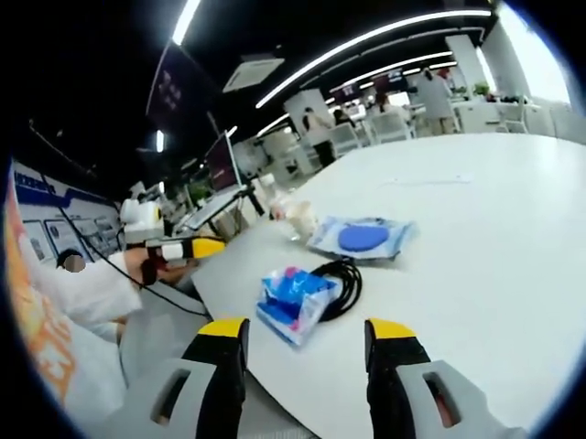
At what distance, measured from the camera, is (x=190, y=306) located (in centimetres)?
38.1

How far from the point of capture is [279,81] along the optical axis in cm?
350.1

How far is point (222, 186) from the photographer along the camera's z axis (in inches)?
32.48

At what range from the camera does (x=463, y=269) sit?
0.20 metres

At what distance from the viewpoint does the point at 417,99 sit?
7.340 feet

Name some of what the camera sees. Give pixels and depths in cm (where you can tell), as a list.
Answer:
- wipe pack [362, 238]: 35.7 cm
- cable [342, 276]
- cup [299, 219]: 41.5 cm
- blue packet [295, 302]: 25.8 cm

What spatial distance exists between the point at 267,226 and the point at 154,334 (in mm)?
503

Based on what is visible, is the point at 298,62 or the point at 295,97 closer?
the point at 298,62

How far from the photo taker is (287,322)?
26.2 cm

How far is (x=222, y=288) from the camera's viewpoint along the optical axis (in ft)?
1.47

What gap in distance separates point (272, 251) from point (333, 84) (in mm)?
5464

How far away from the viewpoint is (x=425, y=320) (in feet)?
0.58

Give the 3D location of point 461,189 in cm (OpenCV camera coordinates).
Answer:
(37.2, -9.1, 33.6)

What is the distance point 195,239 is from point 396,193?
46.9cm

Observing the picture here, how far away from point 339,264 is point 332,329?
0.378ft

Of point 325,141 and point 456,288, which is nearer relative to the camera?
point 456,288

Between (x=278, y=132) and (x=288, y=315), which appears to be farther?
(x=278, y=132)

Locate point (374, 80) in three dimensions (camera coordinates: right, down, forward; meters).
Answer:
(1.203, -2.469, 2.370)
